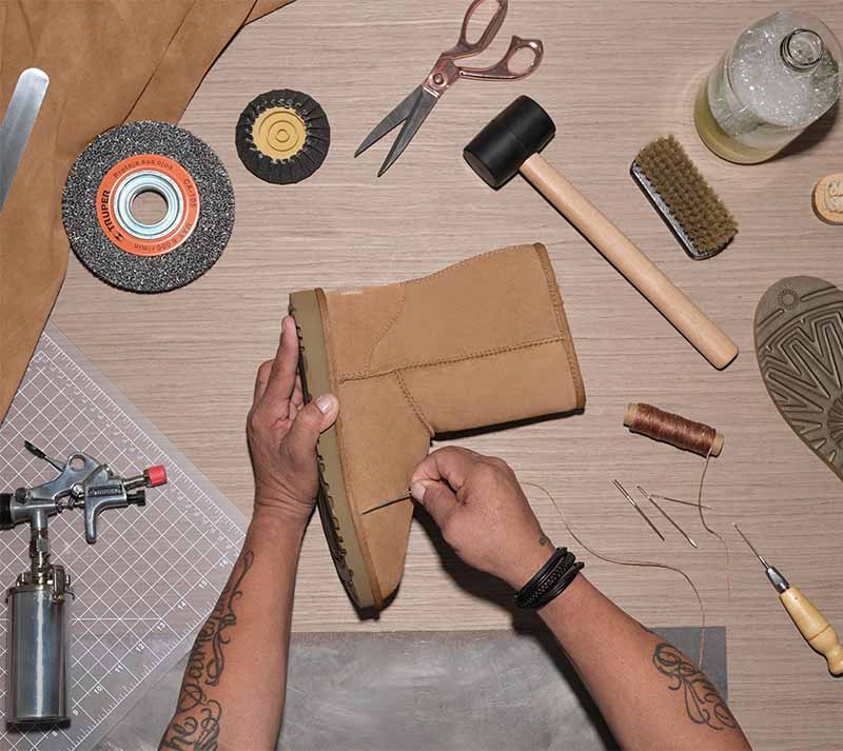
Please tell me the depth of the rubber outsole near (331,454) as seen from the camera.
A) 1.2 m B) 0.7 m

A)

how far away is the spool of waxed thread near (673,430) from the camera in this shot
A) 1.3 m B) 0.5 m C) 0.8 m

A)

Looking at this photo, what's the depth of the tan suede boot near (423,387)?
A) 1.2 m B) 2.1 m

A)

